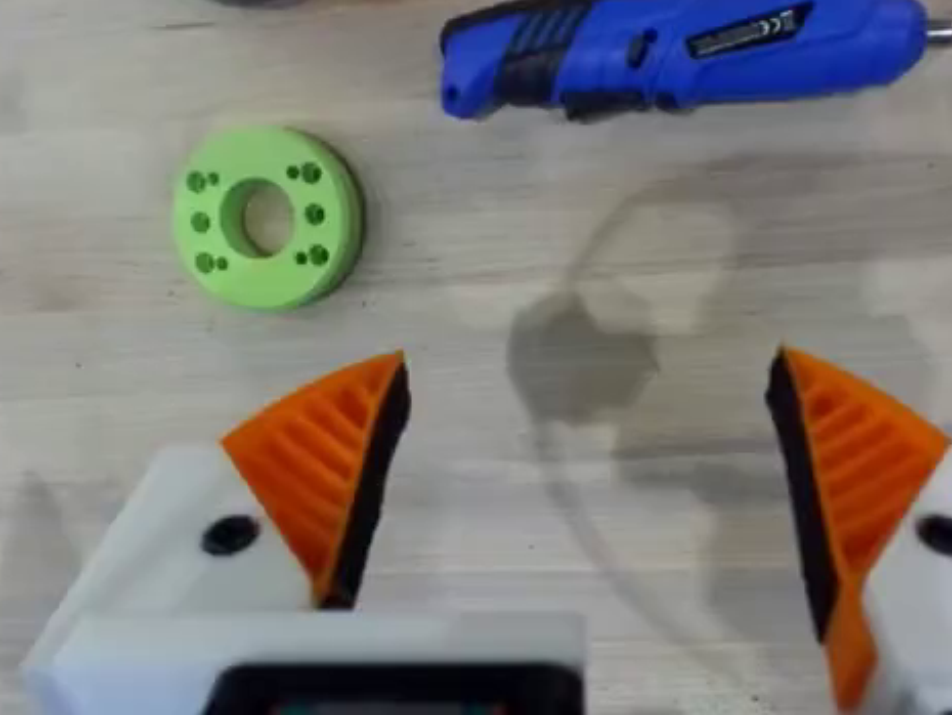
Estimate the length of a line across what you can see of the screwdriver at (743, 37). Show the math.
True span ≈ 20.1 cm
Edges: (441, 68), (927, 19)
Span in pixels = √((927 - 441)² + (68 - 19)²) = 488 px
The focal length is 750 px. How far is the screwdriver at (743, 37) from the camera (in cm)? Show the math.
Distance from the camera = focal length × true span / span in pixels = 750 × 20.1 / 488 = 30.9 cm
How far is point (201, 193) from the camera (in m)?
0.358
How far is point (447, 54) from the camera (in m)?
0.326
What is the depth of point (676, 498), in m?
0.368
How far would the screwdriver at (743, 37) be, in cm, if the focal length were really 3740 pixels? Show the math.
Distance from the camera = focal length × true span / span in pixels = 3740 × 20.1 / 488 = 154.0 cm
